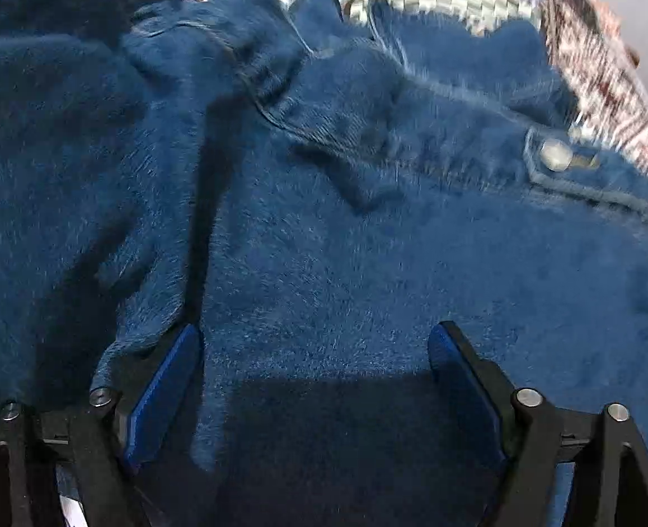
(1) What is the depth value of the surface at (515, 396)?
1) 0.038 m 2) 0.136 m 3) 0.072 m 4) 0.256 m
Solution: 3
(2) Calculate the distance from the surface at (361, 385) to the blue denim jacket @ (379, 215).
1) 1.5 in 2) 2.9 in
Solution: 2
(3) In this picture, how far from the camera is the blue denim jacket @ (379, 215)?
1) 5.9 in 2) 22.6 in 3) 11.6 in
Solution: 1
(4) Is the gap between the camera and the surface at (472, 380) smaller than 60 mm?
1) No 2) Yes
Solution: 1
